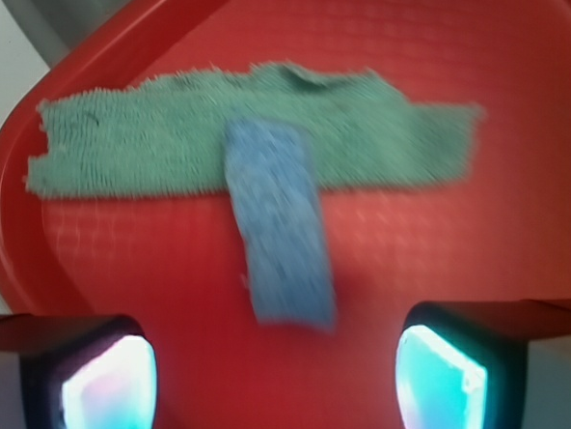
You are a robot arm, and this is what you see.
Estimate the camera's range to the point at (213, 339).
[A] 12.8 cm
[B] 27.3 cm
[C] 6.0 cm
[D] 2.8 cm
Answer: [A] 12.8 cm
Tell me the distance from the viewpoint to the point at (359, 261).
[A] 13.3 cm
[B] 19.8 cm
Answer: [A] 13.3 cm
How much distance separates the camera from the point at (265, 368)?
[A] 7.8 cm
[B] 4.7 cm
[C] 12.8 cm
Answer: [C] 12.8 cm
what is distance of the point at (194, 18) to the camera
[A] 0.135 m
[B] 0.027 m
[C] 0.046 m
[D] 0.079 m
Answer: [A] 0.135 m
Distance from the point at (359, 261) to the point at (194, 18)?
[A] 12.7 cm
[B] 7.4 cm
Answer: [A] 12.7 cm
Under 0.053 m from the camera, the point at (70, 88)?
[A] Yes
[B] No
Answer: [B] No
